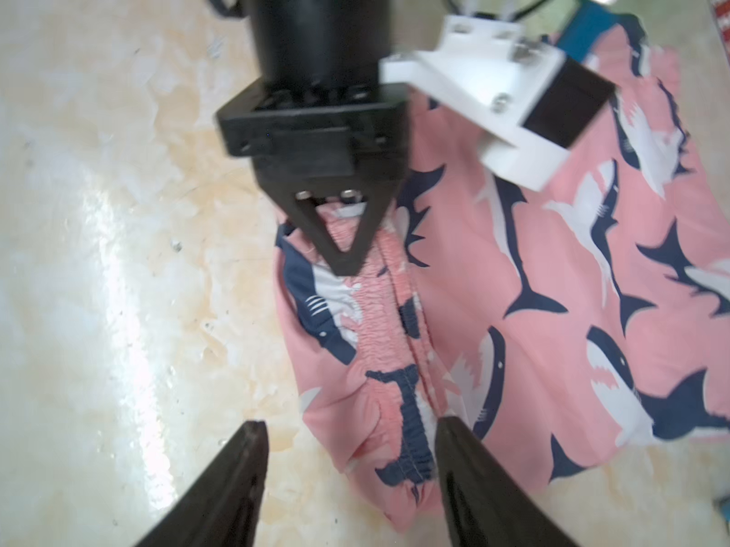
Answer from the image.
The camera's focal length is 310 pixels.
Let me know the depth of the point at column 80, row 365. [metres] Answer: ~0.161 meters
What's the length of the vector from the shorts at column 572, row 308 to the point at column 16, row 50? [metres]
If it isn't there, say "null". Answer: ~0.403 meters
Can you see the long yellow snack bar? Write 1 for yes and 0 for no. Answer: 0
